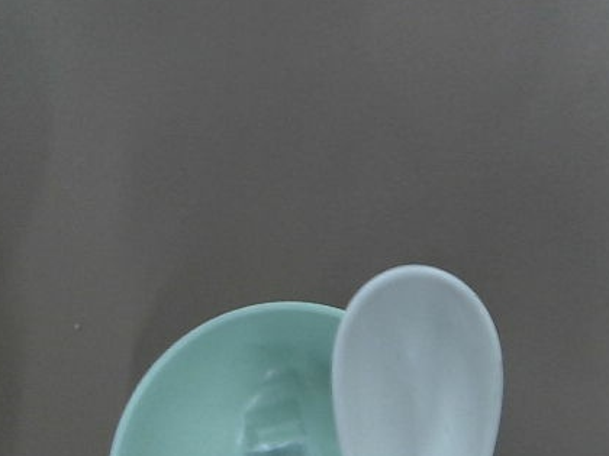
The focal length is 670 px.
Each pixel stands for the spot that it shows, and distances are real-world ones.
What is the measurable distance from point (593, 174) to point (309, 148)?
12.3 cm

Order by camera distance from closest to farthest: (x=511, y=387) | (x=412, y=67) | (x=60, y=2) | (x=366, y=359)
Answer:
(x=366, y=359)
(x=511, y=387)
(x=412, y=67)
(x=60, y=2)

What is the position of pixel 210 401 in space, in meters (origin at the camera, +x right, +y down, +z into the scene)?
(-0.038, 0.071, 0.277)

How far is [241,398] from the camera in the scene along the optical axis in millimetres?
286

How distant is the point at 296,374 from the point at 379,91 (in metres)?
0.129

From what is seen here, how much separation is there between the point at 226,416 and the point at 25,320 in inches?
4.46

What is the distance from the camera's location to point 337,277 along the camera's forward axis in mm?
294

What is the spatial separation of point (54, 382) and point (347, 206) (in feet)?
0.521

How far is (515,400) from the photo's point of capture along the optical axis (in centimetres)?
27.0

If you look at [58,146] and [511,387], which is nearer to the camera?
[511,387]

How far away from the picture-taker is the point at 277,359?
0.278 meters

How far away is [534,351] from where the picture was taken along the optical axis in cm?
27.0

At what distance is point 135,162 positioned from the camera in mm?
323

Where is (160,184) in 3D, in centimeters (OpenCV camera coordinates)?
(-6.7, -2.0, 31.9)

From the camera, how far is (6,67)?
0.347 m

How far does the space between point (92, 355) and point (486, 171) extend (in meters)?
0.197

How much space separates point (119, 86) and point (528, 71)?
19.1 cm

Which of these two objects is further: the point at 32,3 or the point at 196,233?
the point at 32,3

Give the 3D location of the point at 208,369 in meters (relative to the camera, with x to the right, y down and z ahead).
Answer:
(-0.038, 0.056, 0.266)

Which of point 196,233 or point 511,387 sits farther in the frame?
point 196,233

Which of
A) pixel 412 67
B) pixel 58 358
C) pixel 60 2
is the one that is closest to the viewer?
pixel 412 67

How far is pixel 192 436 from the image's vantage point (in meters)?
0.274

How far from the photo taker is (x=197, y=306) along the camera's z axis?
307 mm
